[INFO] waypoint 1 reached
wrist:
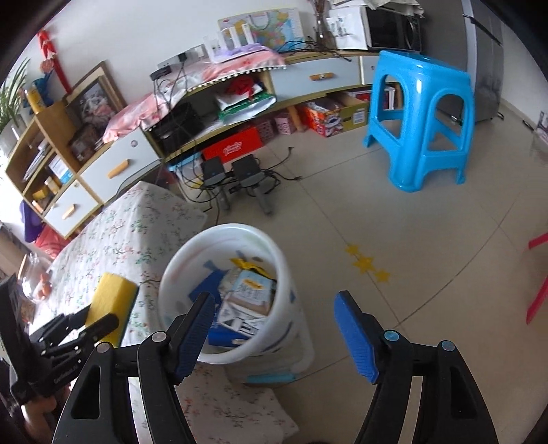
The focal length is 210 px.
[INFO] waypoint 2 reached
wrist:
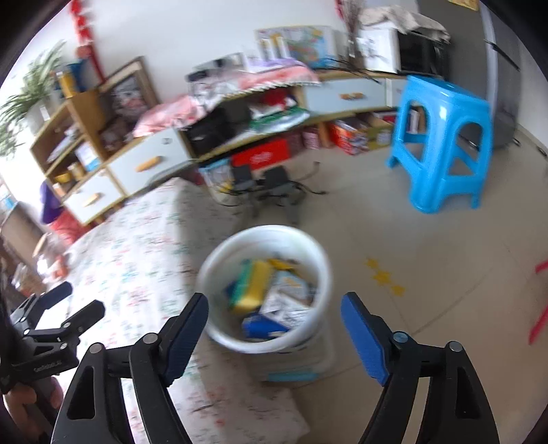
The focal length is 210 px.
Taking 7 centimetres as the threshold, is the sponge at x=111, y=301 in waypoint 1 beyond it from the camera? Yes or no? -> Yes
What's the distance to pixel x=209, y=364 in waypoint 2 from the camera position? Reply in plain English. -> Pixel x=209, y=364 in waypoint 2 appears at a camera distance of 21 centimetres.
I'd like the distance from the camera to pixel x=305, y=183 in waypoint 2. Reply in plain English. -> Pixel x=305, y=183 in waypoint 2 appears at a camera distance of 88 centimetres.
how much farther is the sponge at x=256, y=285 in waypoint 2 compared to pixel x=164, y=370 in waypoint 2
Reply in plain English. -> The additional distance from the camera to the sponge at x=256, y=285 in waypoint 2, beyond pixel x=164, y=370 in waypoint 2, is 21 centimetres.
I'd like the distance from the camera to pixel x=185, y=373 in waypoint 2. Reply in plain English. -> From where the picture was taken, pixel x=185, y=373 in waypoint 2 is about 20 centimetres away.
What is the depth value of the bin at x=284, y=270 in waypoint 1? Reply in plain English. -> Along the camera's viewing axis, the bin at x=284, y=270 in waypoint 1 is 23 centimetres out.
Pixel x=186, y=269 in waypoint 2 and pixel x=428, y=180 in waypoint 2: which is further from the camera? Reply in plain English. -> From the camera's viewpoint, the farther of pixel x=186, y=269 in waypoint 2 and pixel x=428, y=180 in waypoint 2 is pixel x=428, y=180 in waypoint 2.
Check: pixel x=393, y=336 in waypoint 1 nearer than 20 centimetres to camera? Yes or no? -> Yes
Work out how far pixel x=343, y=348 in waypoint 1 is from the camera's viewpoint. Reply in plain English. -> The photo places pixel x=343, y=348 in waypoint 1 at a depth of 43 centimetres.
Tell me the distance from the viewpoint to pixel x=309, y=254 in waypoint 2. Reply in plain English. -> Pixel x=309, y=254 in waypoint 2 has a depth from the camera of 31 centimetres.
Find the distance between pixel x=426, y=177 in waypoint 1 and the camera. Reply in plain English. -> Pixel x=426, y=177 in waypoint 1 lies at roughly 64 centimetres from the camera.
